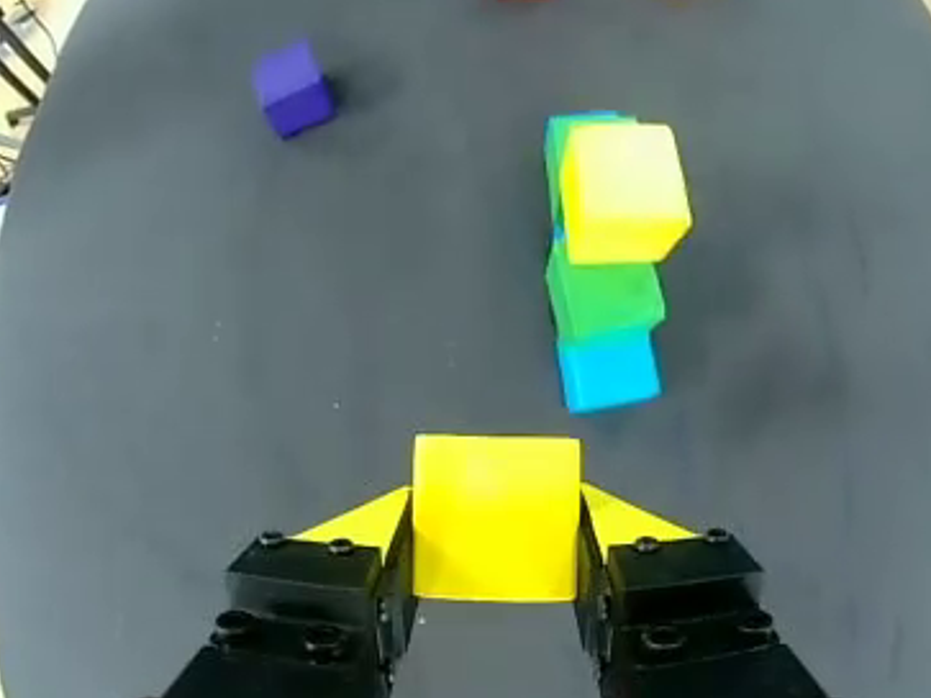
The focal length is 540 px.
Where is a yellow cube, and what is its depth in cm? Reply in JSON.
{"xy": [627, 206], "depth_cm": 13.8}
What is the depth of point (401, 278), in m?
0.223
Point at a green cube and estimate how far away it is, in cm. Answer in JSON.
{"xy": [596, 301], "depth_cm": 16.0}
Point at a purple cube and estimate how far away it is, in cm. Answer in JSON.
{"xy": [288, 83], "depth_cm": 21.8}
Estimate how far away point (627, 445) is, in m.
0.207
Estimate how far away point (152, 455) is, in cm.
19.5
